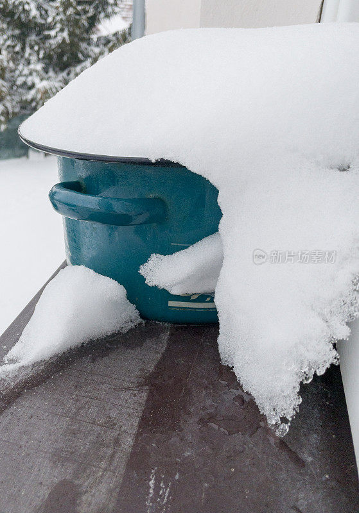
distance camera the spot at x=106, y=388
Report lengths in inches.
17.9
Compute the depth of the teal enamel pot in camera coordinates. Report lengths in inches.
18.5
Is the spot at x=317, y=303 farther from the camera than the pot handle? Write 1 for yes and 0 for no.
0
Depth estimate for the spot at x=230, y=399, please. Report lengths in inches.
17.5
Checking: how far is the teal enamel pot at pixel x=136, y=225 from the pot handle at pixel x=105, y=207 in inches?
1.5
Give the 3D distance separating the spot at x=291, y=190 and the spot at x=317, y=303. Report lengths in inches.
3.8
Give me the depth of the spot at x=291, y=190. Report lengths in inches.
15.7
